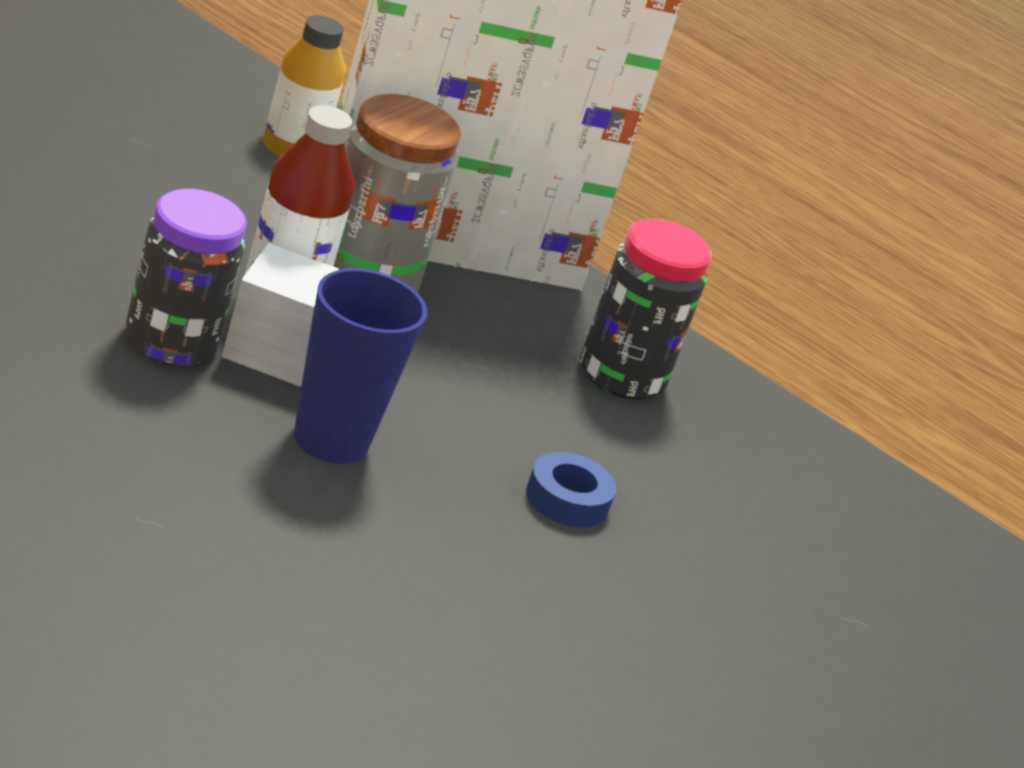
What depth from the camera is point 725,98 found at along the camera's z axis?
4271 mm

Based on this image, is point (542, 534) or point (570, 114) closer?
point (542, 534)

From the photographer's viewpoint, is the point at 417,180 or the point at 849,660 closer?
the point at 849,660

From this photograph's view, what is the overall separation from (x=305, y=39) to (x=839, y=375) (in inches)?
69.96

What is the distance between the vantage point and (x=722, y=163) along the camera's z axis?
4.068 metres

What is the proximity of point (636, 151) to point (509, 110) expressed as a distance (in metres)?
2.162

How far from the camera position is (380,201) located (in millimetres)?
1797

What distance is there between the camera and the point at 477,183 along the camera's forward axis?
1.904m

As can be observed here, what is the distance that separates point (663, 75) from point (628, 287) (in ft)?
8.252

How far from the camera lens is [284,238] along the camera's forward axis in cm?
176.7

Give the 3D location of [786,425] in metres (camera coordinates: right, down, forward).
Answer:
(0.202, 0.031, 1.888)

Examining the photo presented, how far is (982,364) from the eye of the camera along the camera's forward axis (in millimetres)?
3759

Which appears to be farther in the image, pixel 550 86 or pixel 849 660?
pixel 550 86

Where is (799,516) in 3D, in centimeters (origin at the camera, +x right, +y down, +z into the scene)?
(20.1, 9.3, 179.2)

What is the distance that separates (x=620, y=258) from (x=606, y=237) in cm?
195.0

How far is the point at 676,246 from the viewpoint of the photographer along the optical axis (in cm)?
181.3

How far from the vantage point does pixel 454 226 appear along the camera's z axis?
192.4cm
